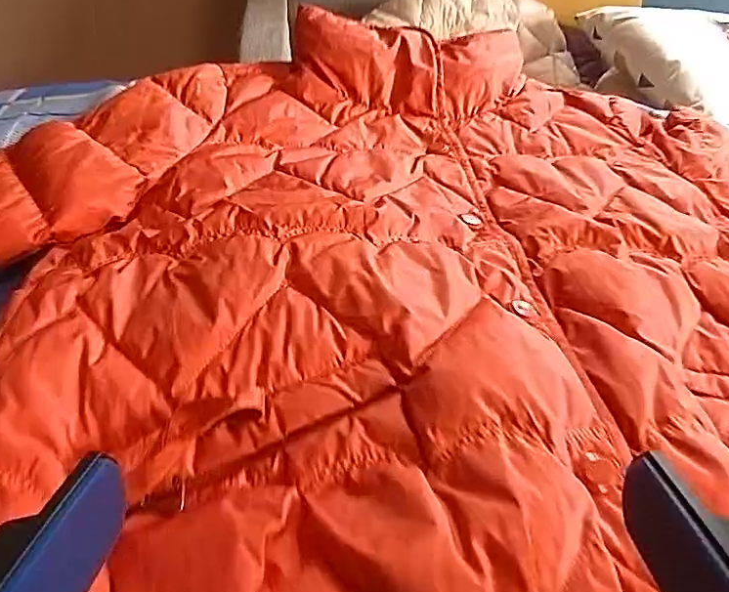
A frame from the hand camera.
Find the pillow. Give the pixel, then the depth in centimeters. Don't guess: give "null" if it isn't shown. (x=694, y=68), 82.9 cm
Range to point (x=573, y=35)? 107.3 cm
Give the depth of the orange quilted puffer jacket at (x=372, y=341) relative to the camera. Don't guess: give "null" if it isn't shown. 26.8 cm
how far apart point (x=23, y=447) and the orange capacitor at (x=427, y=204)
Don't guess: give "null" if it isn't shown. null
